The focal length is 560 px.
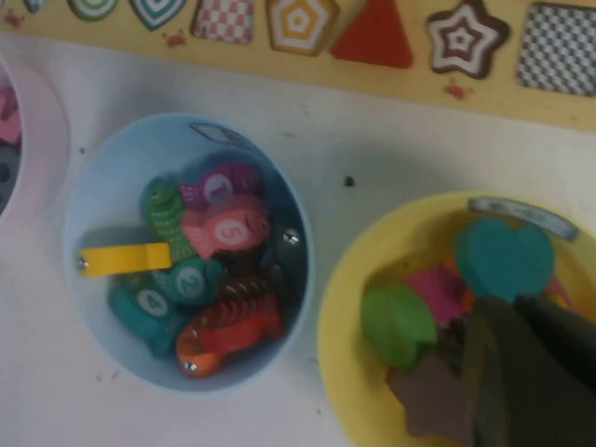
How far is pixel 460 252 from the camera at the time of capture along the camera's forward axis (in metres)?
0.229

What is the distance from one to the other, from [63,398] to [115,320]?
0.092 meters

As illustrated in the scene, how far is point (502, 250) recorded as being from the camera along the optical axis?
223 mm

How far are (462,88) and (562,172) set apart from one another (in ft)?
0.186

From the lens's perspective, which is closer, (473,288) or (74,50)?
(473,288)

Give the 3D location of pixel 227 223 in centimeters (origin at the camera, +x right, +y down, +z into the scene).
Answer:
(-3.1, -0.3, 27.3)

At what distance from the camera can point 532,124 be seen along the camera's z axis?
0.806 feet

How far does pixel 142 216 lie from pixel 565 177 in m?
0.205

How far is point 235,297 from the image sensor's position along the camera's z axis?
0.262m

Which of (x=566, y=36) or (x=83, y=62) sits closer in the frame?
(x=566, y=36)

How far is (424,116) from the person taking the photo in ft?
0.854

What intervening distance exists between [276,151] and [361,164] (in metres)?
0.045

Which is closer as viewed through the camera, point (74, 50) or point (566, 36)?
point (566, 36)

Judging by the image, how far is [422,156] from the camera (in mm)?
262

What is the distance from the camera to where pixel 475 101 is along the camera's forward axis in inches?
9.92

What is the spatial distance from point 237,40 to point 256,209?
0.090 m

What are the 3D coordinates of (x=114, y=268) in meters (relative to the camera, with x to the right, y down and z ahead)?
(-0.087, 0.019, 0.278)

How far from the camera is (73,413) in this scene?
1.106ft

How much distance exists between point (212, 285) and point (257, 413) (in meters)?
0.074

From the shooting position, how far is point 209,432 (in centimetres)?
30.6

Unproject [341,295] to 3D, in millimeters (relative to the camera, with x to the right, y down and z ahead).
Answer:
(23, 30, 253)
